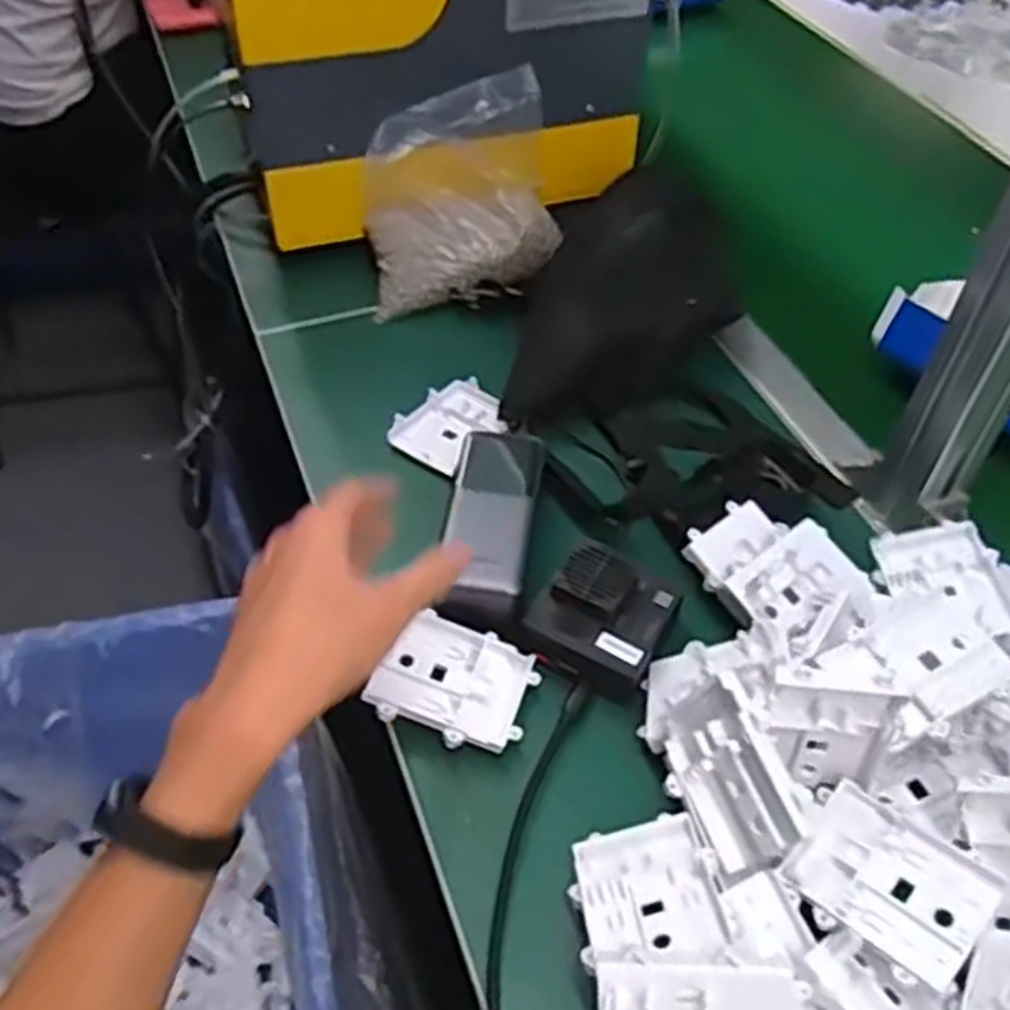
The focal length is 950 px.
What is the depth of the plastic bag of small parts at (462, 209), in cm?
77.6
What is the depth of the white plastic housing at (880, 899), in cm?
45.2
